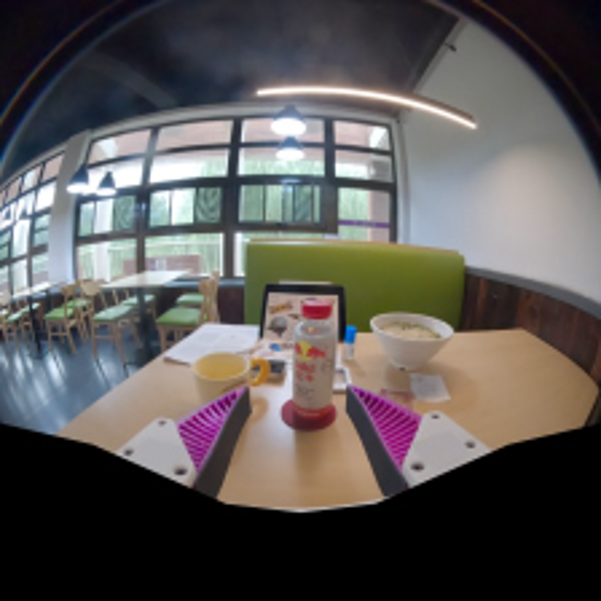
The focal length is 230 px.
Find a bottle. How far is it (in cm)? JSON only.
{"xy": [315, 342], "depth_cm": 29.4}
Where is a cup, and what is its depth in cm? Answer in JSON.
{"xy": [229, 366], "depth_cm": 36.2}
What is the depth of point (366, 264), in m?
1.19
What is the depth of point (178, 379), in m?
0.41
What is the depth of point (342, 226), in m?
2.95
